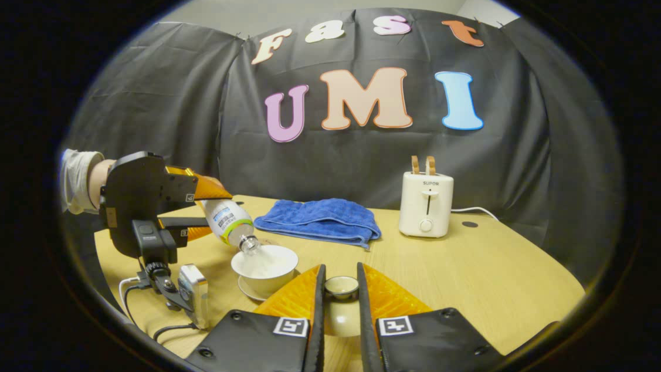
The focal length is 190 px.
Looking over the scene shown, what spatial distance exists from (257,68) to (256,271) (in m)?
1.271

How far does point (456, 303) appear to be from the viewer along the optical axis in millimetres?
166

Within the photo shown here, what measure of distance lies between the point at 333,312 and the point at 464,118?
0.733m

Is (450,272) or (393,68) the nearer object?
(450,272)

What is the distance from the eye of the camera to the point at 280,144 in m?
0.902

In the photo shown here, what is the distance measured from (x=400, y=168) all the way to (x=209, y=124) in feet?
3.654

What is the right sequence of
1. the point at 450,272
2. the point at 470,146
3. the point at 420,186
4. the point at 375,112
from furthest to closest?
1. the point at 375,112
2. the point at 470,146
3. the point at 420,186
4. the point at 450,272

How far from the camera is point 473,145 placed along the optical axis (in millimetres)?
508

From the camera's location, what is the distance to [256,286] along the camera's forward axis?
0.645 feet

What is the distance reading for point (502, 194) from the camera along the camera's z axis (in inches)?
18.34

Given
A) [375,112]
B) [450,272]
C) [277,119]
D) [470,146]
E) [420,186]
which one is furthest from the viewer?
[277,119]

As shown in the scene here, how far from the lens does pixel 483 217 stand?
0.504m

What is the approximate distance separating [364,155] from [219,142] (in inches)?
35.32

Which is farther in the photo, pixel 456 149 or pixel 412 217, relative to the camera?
pixel 456 149

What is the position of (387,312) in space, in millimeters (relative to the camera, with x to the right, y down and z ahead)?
(27, 72, 72)

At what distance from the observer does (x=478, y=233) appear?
1.263ft

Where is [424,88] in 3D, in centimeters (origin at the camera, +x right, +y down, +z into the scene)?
(36.0, -44.0, 58.3)

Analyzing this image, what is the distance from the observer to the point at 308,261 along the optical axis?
0.325 meters

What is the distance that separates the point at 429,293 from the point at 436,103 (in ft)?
2.299

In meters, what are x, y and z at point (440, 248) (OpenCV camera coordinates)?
(0.238, 0.154, 0.341)

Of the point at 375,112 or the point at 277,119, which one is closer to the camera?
the point at 375,112

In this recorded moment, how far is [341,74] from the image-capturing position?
72.1 centimetres

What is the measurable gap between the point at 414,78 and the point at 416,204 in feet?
1.949
